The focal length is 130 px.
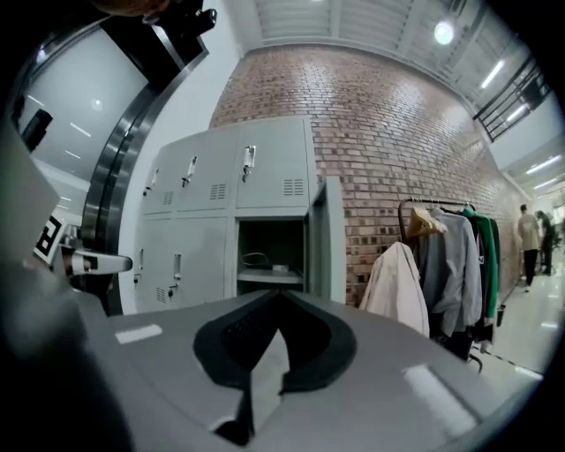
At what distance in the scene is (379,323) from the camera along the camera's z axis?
48mm

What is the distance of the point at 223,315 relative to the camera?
5.9 centimetres

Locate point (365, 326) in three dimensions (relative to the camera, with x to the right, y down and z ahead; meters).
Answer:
(0.039, 0.050, 0.048)

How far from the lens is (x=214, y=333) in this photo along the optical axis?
0.044 m

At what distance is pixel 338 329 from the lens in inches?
1.93

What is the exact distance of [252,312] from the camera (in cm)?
7.1

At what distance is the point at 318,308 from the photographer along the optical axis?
0.237 feet

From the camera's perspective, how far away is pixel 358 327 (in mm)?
48

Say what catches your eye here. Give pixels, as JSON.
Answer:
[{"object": "door", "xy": [332, 237]}]

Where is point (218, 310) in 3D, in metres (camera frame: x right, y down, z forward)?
(-0.037, 0.051, 0.064)

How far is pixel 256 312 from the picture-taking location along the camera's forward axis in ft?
0.246
